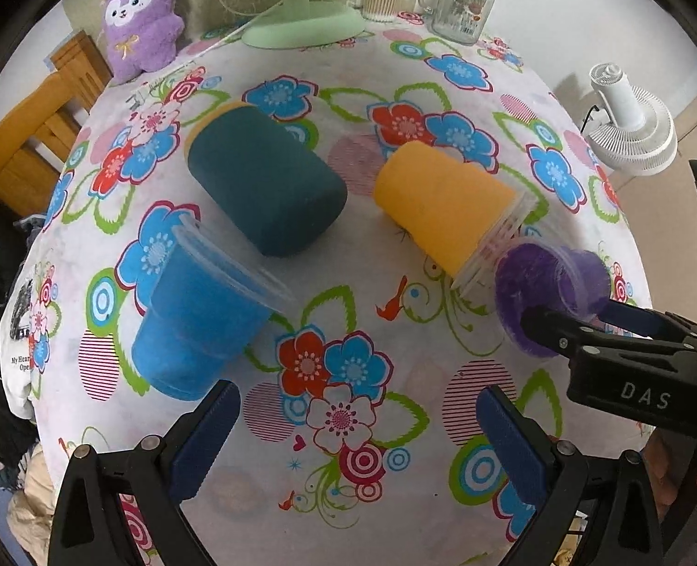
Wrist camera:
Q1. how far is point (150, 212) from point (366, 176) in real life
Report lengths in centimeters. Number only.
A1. 18.1

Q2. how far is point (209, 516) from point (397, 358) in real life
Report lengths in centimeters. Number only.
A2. 17.7

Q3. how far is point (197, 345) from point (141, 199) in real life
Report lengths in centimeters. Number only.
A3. 17.4

